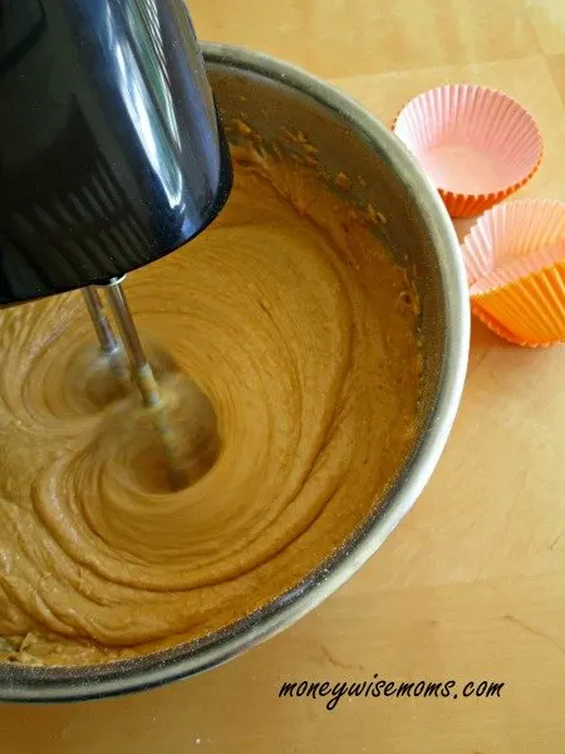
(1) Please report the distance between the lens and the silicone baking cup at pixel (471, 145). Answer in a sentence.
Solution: In this image, the depth of the silicone baking cup at pixel (471, 145) is roughly 542 millimeters.
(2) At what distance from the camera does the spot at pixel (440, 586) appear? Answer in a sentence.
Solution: The spot at pixel (440, 586) appears at a camera distance of 440 millimeters.
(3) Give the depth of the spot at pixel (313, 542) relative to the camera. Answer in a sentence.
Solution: The range from the camera to the spot at pixel (313, 542) is 447 millimeters.
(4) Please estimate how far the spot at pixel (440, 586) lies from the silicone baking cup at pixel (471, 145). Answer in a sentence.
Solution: As the crow flies, the spot at pixel (440, 586) to the silicone baking cup at pixel (471, 145) is 216 millimeters.
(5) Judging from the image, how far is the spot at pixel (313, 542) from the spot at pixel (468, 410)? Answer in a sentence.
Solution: Going straight from the spot at pixel (313, 542) to the spot at pixel (468, 410) covers 86 millimeters.
